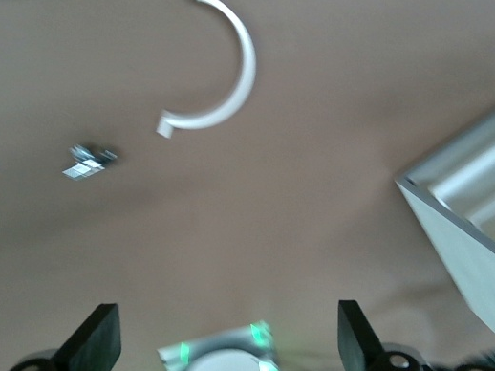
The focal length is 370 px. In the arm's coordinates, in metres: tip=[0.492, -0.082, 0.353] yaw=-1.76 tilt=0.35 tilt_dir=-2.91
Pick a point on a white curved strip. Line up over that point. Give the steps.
White curved strip: pixel (205, 119)
Where the gripper would land: (205, 116)
Gap right in the picture ~ 0.001 m
Gap up in the picture ~ -0.003 m
Picture right, in the arm's axes = (cos(yaw), sin(yaw)) = (cos(-1.76), sin(-1.76)) = (-0.188, -0.982)
Picture up, in the arm's axes = (-sin(yaw), cos(yaw)) = (0.982, -0.188)
Move = gap right * picture right + gap up * picture up = 0.001 * (-0.188, -0.982) + (-0.003) * (0.982, -0.188) = (-0.003, 0.000) m
Target = tip + move = (0.492, -0.082) + (-0.003, 0.000) = (0.489, -0.082) m
Length of the move = sqrt((-0.003)**2 + 0.000**2) = 0.003 m
Lined up already (within 0.02 m)? 0.003 < 0.02, so yes
